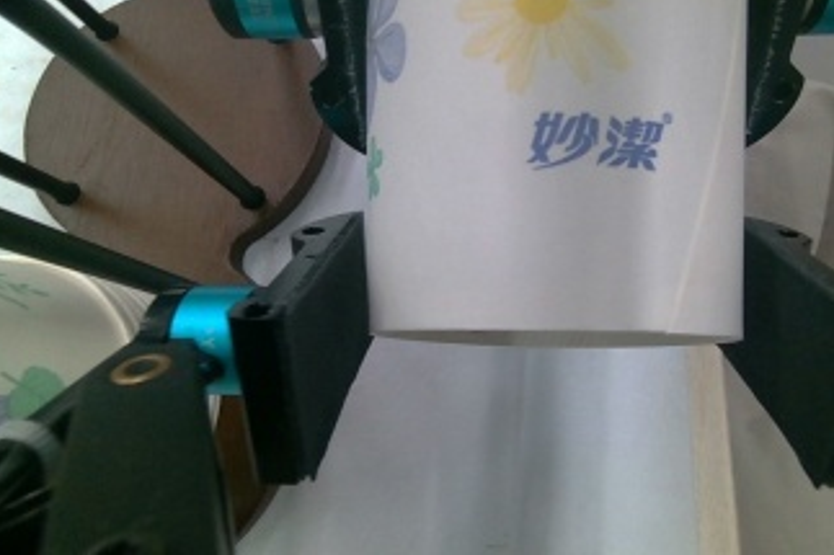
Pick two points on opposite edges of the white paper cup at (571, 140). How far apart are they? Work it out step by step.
Actual size ≈ 4.9 cm
Opposite edges: (370, 140), (742, 140)
Size in the image = 742 - 370 = 372 px
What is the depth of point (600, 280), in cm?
6.4
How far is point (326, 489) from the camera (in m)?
0.175
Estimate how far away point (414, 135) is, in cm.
7.0
